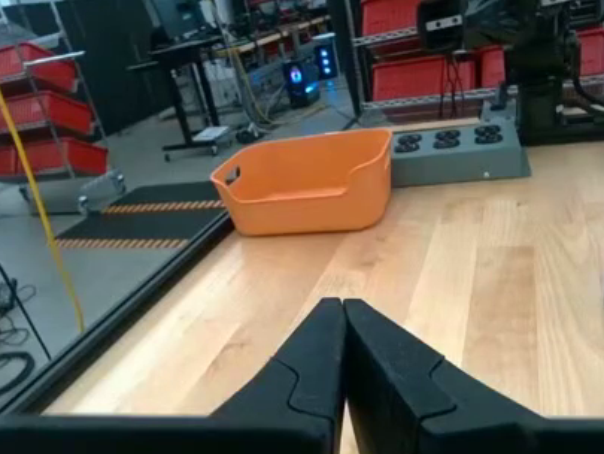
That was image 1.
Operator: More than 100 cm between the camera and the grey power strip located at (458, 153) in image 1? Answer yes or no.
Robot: No.
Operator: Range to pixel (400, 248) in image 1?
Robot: About 48.5 cm.
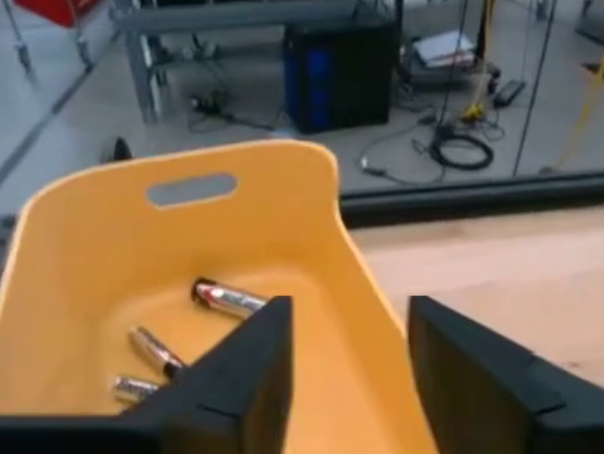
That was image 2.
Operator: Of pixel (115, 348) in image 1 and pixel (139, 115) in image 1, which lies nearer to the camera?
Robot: Pixel (115, 348) in image 1.
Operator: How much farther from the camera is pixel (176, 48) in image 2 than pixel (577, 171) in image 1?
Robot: 235.2 cm.
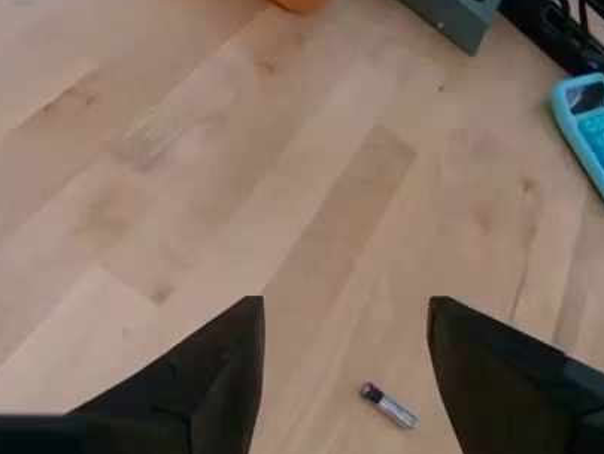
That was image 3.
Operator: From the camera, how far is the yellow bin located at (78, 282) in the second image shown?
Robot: About 22.8 cm.
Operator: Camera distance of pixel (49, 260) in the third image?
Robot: About 28.1 cm.
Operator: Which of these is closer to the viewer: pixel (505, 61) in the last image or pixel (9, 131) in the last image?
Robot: Pixel (9, 131) in the last image.
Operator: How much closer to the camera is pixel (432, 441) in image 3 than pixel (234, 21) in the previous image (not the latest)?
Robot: 205.3 cm.
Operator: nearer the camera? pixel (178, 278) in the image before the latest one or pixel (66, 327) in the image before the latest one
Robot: Pixel (66, 327) in the image before the latest one.
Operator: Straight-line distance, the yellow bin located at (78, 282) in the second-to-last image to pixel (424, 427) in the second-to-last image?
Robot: About 16.7 cm.
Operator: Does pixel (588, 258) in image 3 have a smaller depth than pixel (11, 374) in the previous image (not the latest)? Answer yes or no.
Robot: No.
